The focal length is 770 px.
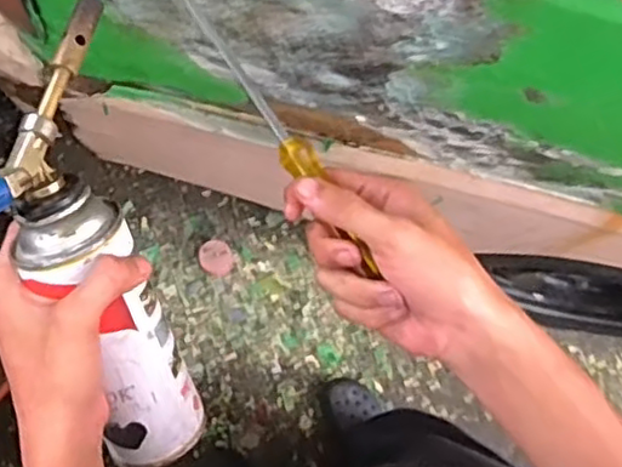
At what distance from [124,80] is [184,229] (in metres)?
0.845

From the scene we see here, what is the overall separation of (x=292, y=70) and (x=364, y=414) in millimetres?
957

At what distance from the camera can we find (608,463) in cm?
44.6

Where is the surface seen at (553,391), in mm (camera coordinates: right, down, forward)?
(128, 84, 441)

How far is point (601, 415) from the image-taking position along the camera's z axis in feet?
1.469

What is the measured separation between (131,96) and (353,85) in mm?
235

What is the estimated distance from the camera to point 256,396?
144.3cm

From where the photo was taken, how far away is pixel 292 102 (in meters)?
0.631

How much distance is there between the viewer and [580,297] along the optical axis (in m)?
1.346

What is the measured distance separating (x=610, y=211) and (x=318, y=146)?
10.75 inches

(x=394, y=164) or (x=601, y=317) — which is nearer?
(x=394, y=164)

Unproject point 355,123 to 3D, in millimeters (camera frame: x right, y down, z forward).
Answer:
(36, -94, 654)

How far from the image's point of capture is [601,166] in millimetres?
634

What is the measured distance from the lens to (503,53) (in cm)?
49.1

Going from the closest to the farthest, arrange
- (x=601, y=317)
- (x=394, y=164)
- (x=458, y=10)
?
1. (x=458, y=10)
2. (x=394, y=164)
3. (x=601, y=317)

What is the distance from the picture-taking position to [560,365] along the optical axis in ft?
1.449

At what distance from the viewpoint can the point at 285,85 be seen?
0.598m

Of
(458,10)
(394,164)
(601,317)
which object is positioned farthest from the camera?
(601,317)

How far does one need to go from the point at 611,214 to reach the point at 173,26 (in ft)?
1.483

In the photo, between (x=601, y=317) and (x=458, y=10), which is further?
(x=601, y=317)

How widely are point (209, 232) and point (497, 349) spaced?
3.593 feet

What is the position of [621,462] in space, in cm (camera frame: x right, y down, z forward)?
(16.4, 12.1, 44.6)
